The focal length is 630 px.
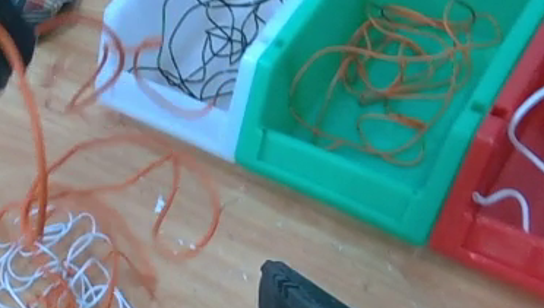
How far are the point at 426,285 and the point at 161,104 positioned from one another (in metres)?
0.20

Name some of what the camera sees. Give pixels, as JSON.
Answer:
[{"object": "orange cable", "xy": [41, 165]}]

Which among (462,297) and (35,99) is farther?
(35,99)

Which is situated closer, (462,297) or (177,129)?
(462,297)

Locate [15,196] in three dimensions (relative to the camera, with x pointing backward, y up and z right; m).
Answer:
(-0.439, -0.031, -0.189)

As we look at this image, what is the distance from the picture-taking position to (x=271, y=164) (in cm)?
38.7

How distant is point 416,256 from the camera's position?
38.3cm

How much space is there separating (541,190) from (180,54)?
0.824 ft

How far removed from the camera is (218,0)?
494 millimetres

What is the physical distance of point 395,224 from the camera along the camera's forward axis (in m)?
0.36

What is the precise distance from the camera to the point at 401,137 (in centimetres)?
42.4

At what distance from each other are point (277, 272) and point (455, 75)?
1.089 feet

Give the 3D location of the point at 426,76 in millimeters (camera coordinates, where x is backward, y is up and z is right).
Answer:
(-446, 50, 97)

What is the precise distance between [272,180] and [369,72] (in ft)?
0.37

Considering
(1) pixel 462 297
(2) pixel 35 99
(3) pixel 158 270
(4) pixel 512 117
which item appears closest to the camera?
(4) pixel 512 117

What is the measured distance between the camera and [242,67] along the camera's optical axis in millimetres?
380

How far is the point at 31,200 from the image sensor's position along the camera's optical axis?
0.43 m

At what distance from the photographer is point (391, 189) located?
1.174ft
